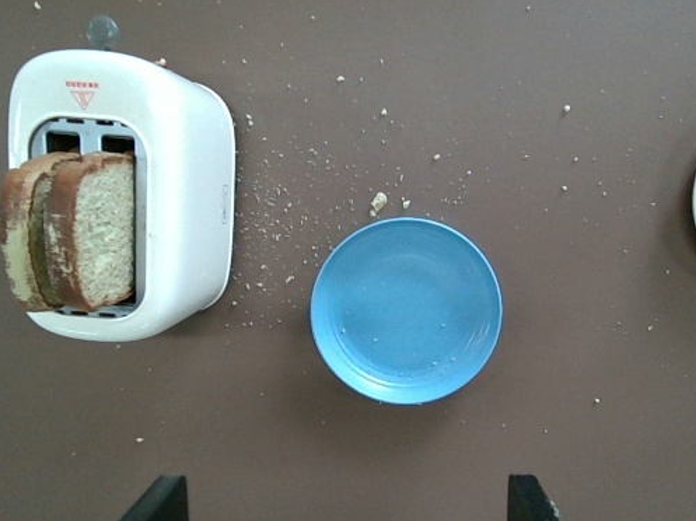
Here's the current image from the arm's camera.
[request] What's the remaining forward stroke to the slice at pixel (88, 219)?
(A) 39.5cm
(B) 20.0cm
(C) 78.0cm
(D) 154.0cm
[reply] B
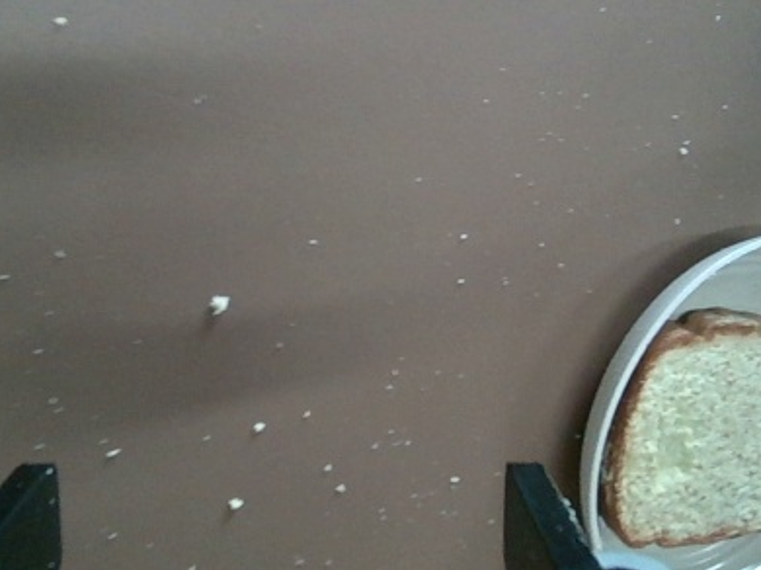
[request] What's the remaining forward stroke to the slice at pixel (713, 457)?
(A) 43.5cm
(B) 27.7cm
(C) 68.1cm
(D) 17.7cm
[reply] D
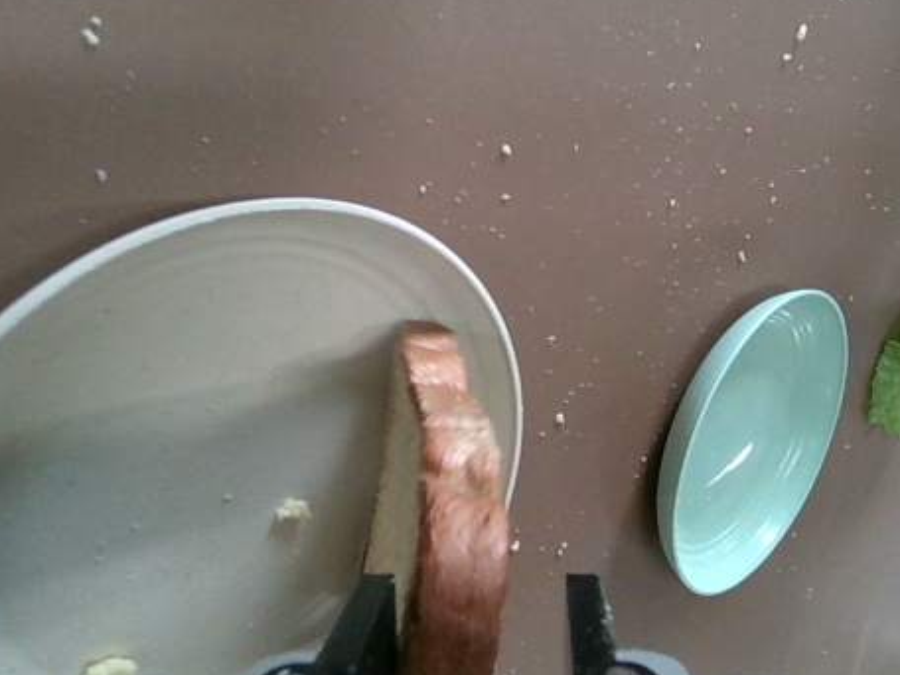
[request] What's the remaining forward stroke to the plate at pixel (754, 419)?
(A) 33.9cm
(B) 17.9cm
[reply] A
